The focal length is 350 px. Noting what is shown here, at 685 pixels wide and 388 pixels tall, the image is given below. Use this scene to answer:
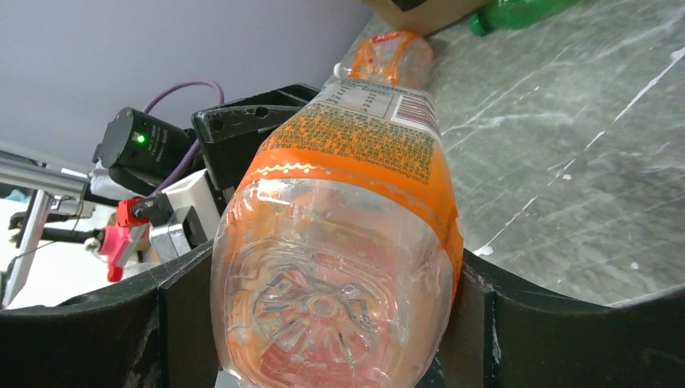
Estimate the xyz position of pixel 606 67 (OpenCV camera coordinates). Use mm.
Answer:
(301, -146, 405)

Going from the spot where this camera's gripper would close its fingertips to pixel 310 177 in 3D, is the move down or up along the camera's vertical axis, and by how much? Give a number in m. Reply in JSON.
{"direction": "up", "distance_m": 0.023}

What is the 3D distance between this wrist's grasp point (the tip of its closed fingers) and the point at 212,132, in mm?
147

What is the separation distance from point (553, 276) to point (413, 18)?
41.9 cm

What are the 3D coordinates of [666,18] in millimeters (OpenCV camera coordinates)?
(347, -190, 379)

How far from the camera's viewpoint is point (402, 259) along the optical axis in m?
0.089

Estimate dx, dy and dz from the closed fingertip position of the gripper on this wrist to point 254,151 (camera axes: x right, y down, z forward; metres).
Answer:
(-0.067, -0.050, 0.120)

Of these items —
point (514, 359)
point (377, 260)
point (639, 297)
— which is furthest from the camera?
point (639, 297)

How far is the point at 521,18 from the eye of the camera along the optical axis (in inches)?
18.58

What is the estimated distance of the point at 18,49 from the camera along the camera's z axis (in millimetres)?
539

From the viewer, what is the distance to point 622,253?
349mm

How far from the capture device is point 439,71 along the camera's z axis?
568 mm

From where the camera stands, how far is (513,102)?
1.541ft

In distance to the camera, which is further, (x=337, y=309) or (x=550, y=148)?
(x=550, y=148)

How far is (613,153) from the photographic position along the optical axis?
37.8cm

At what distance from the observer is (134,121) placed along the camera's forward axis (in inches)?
11.34

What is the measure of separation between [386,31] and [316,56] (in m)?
0.159

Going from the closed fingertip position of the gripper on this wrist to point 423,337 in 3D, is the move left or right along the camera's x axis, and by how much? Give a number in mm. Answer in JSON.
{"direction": "right", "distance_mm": 26}

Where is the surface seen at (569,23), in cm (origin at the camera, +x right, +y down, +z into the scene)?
(28.4, -21.7, 44.7)

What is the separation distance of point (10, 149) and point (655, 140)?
959 mm

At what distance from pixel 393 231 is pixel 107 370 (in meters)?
0.065

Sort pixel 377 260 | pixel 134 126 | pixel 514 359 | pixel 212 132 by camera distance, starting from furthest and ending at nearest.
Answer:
pixel 134 126
pixel 212 132
pixel 377 260
pixel 514 359

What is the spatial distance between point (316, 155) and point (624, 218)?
15.46 inches

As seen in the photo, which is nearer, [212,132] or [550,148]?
[212,132]

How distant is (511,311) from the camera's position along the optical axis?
0.067m

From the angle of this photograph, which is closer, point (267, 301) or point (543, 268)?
point (267, 301)

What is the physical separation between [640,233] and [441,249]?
0.366 meters
